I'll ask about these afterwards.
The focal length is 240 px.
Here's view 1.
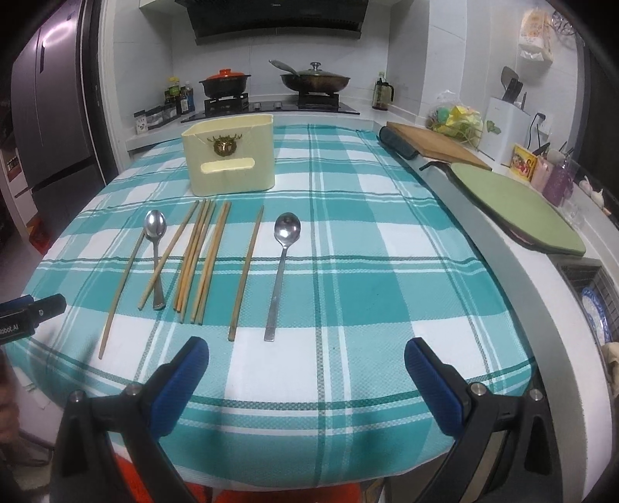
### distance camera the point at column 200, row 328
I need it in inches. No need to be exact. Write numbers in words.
nine inches

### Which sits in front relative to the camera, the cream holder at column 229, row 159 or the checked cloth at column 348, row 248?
the checked cloth

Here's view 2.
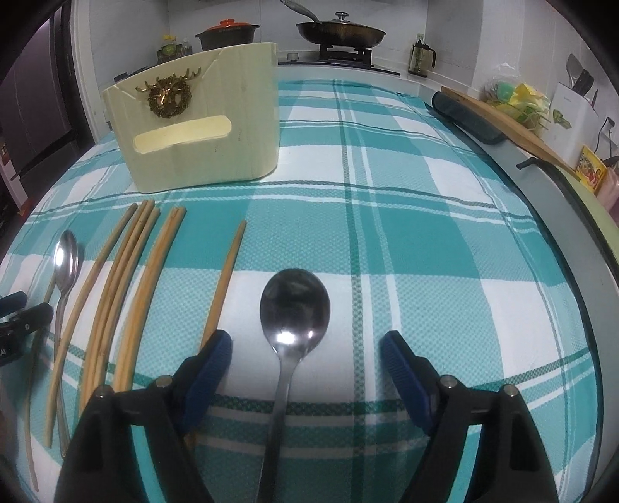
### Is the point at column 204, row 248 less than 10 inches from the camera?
yes

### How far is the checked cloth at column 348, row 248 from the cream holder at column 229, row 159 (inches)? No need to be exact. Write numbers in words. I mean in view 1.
ten inches

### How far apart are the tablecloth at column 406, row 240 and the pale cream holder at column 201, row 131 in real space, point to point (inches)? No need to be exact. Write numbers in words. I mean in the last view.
seven inches

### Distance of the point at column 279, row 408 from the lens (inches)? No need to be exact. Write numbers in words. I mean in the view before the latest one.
six inches

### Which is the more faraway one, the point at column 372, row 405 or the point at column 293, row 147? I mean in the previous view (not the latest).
the point at column 293, row 147

